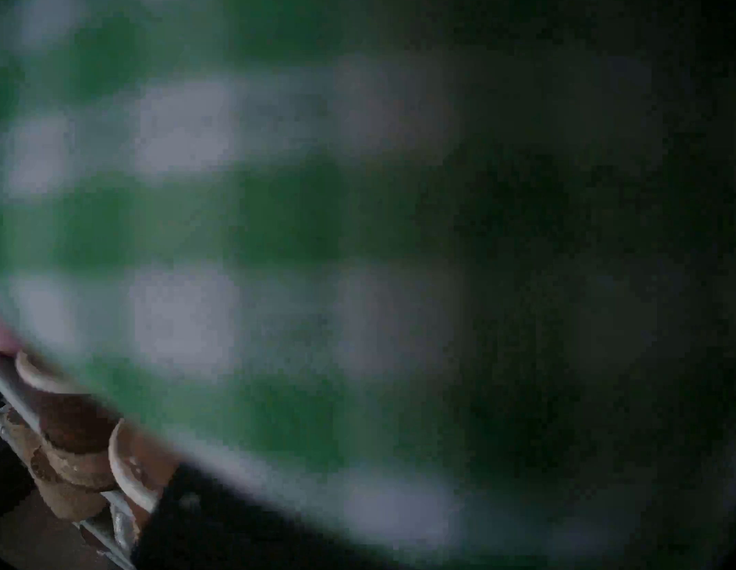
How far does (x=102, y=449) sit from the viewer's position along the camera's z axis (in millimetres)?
112

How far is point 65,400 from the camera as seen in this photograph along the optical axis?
0.099 metres

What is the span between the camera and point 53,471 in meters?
0.211

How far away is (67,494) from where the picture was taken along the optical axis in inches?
8.27

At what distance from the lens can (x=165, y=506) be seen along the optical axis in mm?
56

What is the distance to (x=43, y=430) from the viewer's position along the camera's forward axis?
4.28 inches

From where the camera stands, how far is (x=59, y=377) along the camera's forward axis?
0.325 ft
